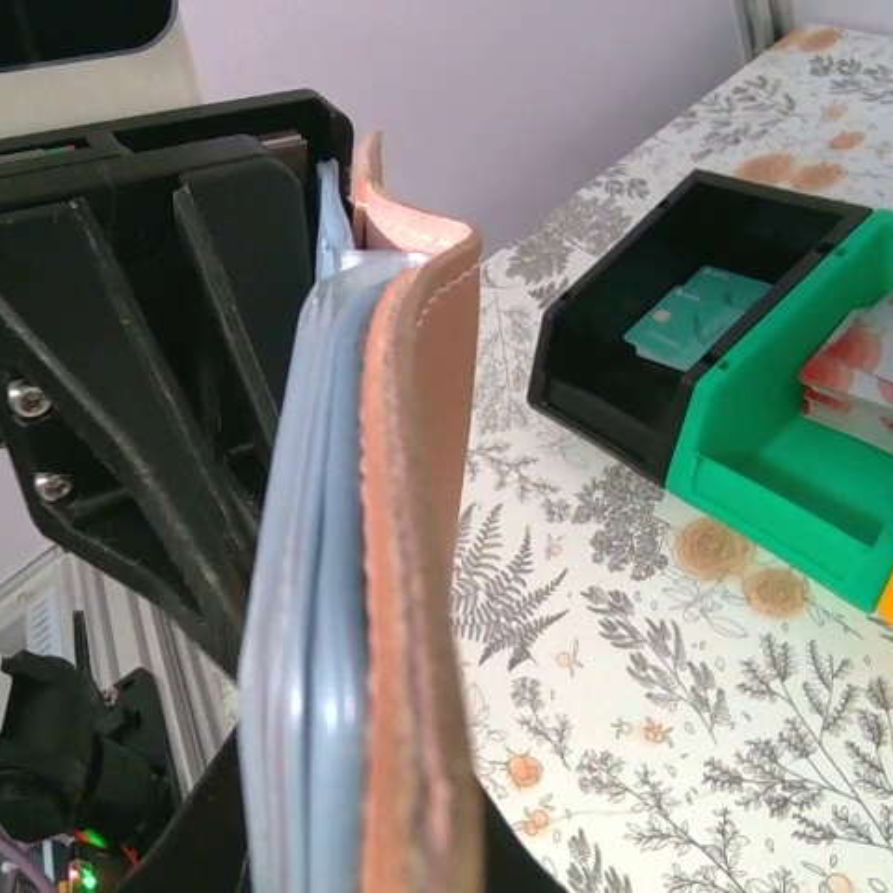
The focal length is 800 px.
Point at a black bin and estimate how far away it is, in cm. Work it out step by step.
Position in the image: (758, 231)
Opposite edges: (577, 433), (765, 186)
Size in the image = sqrt((765 - 577)^2 + (433 - 186)^2) = 310 px
Real size ≈ 18.4 cm
Distance = focal length * real size / size in the image = 800 * 18.4 / 310 = 47.5 cm
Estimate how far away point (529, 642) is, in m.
0.470
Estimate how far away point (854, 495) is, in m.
0.421
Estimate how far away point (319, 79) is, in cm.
61.2
